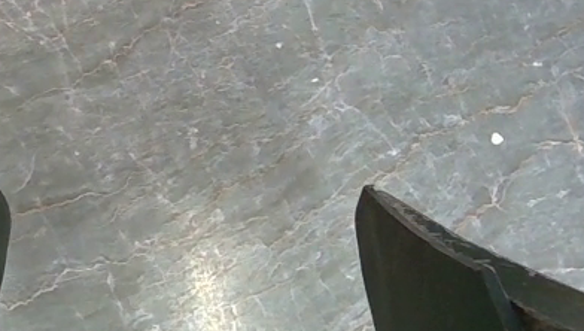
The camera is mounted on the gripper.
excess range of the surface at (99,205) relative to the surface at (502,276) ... 187 mm
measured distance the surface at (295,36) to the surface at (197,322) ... 152 mm
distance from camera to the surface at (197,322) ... 301 mm
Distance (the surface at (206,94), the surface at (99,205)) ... 75 mm
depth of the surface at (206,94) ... 314 mm
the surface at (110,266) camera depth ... 287 mm
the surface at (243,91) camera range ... 322 mm
